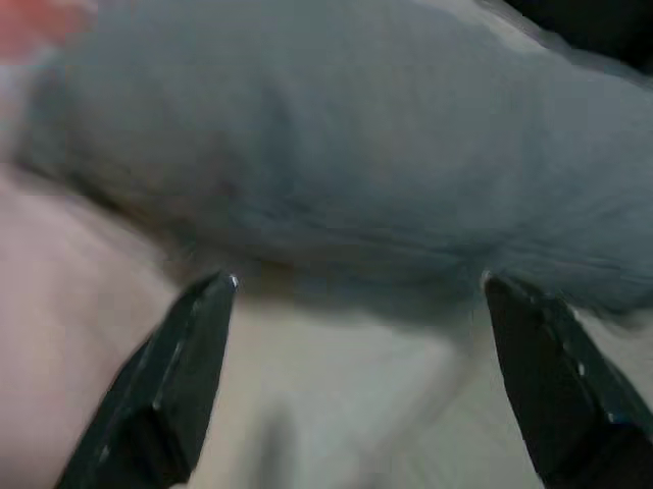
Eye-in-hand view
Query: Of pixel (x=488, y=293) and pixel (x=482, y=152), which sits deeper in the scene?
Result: Pixel (x=482, y=152)
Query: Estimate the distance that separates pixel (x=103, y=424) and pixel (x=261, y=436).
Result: 155 millimetres
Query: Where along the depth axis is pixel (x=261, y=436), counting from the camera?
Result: 205 millimetres
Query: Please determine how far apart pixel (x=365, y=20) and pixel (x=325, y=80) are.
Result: 36 millimetres
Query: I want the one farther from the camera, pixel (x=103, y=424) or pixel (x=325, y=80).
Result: Pixel (x=325, y=80)
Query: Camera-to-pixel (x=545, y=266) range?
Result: 197 millimetres
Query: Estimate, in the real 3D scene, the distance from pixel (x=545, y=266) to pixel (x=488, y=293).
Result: 106 millimetres
